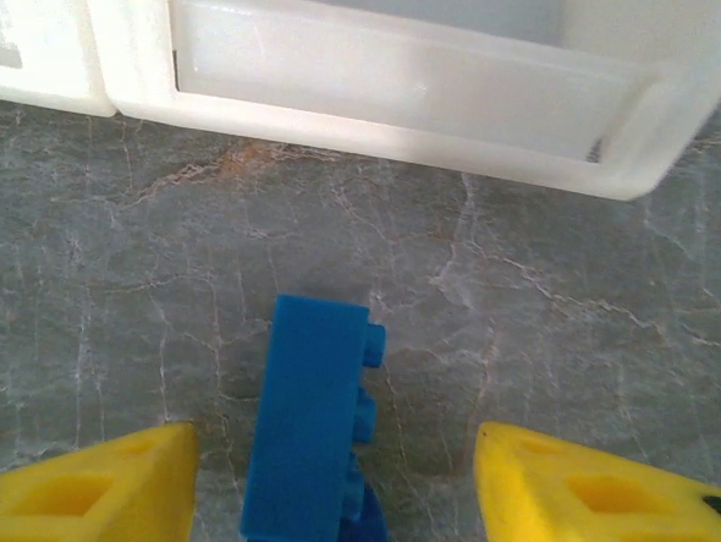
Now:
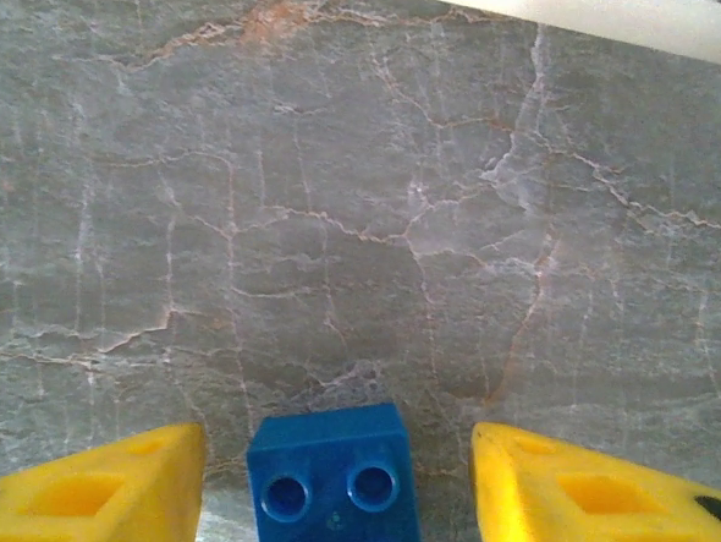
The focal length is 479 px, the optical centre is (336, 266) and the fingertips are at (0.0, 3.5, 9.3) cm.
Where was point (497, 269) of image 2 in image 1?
[450, 361]
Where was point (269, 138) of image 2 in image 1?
[247, 261]
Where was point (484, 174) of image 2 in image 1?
[432, 280]
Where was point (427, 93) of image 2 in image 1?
[379, 215]
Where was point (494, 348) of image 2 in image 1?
[453, 430]
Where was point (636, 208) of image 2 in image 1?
[558, 300]
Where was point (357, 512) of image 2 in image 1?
out of view
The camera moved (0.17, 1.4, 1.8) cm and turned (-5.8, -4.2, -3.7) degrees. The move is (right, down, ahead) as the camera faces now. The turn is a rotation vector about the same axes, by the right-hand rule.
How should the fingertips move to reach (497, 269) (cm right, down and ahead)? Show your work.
In image 1: (450, 361)
Lens distortion: small
With the camera's turn undone = (450, 361) rotated by (5.8, 4.2, 3.7) degrees = (481, 321)
Shift in y = 321 - 269 = 52 px
Pixels from centre = 321 - 266 = 55 px
Depth = (focal length * move down - pixels from centre * move ahead) / shift = (479 * 1.4 - 55 * 1.8) / 52 = (670.6 - 99) / 52 = 571.6 / 52 = 11.0 cm
Right of the camera = (x - centre x) * depth / focal length = (497 - 336) * 11.0 / 479 = 3.7 cm
Down from the camera = (y - centre y) * depth / focal length = (269 - 266) * 11.0 / 479 = 0.1 cm
From the fingertips = (right, down, depth) - fingertips = (3.7, 0.1, 11.0) - (0.0, 3.5, 9.3) = (3.7, -3.4, 1.7) cm
Between the fingers? no
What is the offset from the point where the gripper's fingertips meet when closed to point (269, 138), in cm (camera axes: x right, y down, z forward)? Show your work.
In image 1: (247, 261)
Lens distortion: small
With the camera's turn undone = (247, 261) rotated by (5.8, 4.2, 3.7) degrees = (284, 208)
Shift in y = 208 - 138 = 70 px
Pixels from centre = 208 - 266 = -58 px
Depth = (focal length * move down - pixels from centre * move ahead) / shift = (479 * 1.4 - (-58) * 1.8) / 70 = (670.6 - (-104.4)) / 70 = 775 / 70 = 11.1 cm
Right of the camera = (x - centre x) * depth / focal length = (269 - 336) * 11.1 / 479 = -1.6 cm
Down from the camera = (y - centre y) * depth / focal length = (138 - 266) * 11.1 / 479 = -3.0 cm
From the fingertips = (right, down, depth) - fingertips = (-1.6, -3.0, 11.1) - (0.0, 3.5, 9.3) = (-1.6, -6.5, 1.8) cm
Between the fingers? no
